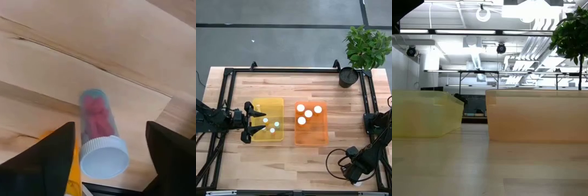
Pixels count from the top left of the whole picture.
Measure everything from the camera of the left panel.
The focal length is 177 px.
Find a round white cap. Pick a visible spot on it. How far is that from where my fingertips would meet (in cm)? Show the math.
Where the fingertips would meet: at (114, 127), depth ≈ 10.9 cm
Round white cap: at (103, 142), depth ≈ 9.9 cm
Forward = object depth − fingertip depth = 9.9 − 10.9 = -1.0 cm
Right of the fingertips ≈ -0.7 cm
Down from the fingertips ≈ 0.7 cm
Total distance = √(forward² + right² + down²) = √((-1.0)² + (-0.7)² + 0.7²) = 1.4 cm
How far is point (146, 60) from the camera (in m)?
0.13
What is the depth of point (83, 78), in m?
0.14
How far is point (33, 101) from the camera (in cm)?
14.1
